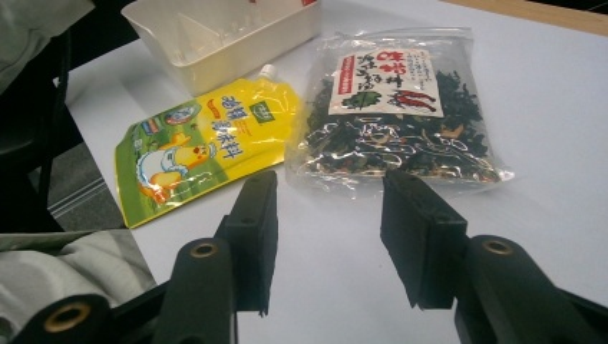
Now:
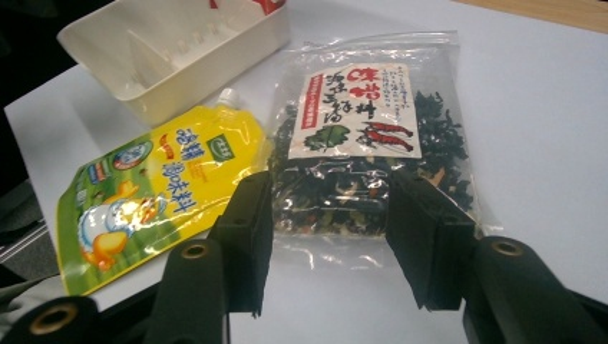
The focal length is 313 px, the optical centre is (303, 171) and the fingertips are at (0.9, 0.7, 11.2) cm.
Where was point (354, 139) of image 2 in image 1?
[386, 101]
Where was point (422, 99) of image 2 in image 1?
[442, 76]
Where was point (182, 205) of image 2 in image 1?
[231, 153]
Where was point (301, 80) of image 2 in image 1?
[335, 60]
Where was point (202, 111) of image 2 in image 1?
[245, 83]
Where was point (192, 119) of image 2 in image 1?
[236, 89]
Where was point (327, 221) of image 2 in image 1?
[362, 163]
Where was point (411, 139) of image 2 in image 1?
[434, 104]
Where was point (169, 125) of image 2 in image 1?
[215, 93]
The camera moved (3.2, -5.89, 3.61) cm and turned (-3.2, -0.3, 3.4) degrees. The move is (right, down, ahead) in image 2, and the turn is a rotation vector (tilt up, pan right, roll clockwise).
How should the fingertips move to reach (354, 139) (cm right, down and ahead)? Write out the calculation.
Match in image 1: (386, 101)
Lens distortion: small
Without the rotation = (386, 101) rotated by (3.2, 0.3, -3.4) degrees = (384, 77)
Shift in y = 77 - 139 = -62 px
Pixels from centre = 77 - 171 = -94 px
Depth = (focal length · move down - pixels from centre · move ahead) / shift = (313 · (-5.89) - (-94) · 3.61) / (-62) = (-1843.57 - (-339.34)) / (-62) = -1504.23 / (-62) = 24.3 cm
Right of the camera = (x - centre x) · depth / focal length = (354 - 303) · 24.3 / 313 = 4.0 cm
Down from the camera = (y - centre y) · depth / focal length = (139 - 171) · 24.3 / 313 = -2.5 cm
Offset = (right, down, depth) - fingertips = (4.0, -2.5, 24.3) - (0.9, 0.7, 11.2) = (3.1, -3.2, 13.1) cm
Between the fingers? no
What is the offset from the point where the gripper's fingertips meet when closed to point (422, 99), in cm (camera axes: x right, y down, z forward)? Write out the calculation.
Match in image 1: (442, 76)
Lens distortion: small
Without the rotation = (442, 76) rotated by (3.2, 0.3, -3.4) degrees = (440, 48)
Shift in y = 48 - 99 = -51 px
Pixels from centre = 48 - 171 = -123 px
Depth = (focal length · move down - pixels from centre · move ahead) / shift = (313 · (-5.89) - (-123) · 3.61) / (-51) = (-1843.57 - (-444.03)) / (-51) = -1399.54 / (-51) = 27.4 cm
Right of the camera = (x - centre x) · depth / focal length = (422 - 303) · 27.4 / 313 = 10.4 cm
Down from the camera = (y - centre y) · depth / focal length = (99 - 171) · 27.4 / 313 = -6.3 cm
Offset = (right, down, depth) - fingertips = (10.4, -6.3, 27.4) - (0.9, 0.7, 11.2) = (9.5, -7.0, 16.2) cm
Between the fingers? no
